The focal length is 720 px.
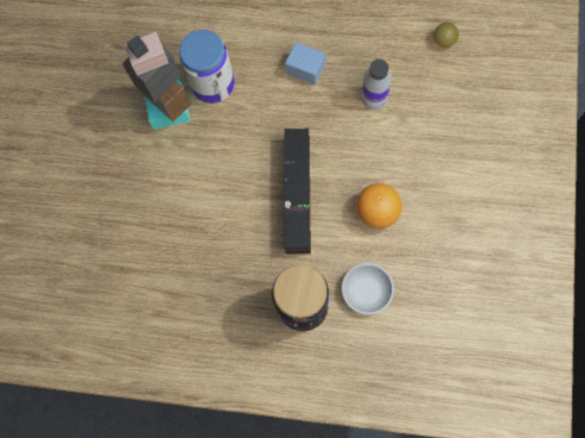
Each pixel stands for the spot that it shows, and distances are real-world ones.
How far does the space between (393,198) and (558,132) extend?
31.6cm

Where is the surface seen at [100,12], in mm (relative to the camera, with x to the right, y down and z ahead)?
(-351, -378, 1318)

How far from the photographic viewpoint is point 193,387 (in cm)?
113.5

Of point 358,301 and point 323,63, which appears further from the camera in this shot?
point 323,63

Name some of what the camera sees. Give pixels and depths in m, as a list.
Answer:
- ball (446, 35): 1.231 m
- box (297, 192): 1.164 m
- jar (300, 298): 1.010 m
- bowl (367, 288): 1.160 m

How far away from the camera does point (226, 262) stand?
3.890 feet

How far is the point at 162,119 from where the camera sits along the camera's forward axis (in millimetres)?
1223

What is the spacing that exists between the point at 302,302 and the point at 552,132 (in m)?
0.54

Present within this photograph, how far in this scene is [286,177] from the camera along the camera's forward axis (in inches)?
46.11

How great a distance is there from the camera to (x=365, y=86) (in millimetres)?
1182

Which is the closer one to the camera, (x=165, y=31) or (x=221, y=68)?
(x=221, y=68)

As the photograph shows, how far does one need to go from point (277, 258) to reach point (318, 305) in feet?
0.64

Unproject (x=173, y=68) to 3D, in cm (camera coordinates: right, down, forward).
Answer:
(-18.5, -23.4, 112.0)

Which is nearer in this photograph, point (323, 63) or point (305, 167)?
point (305, 167)

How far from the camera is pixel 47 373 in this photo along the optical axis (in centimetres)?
115.1

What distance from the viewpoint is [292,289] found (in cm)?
101.4

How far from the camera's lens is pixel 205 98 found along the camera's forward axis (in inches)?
48.66

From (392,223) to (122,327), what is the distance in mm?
466
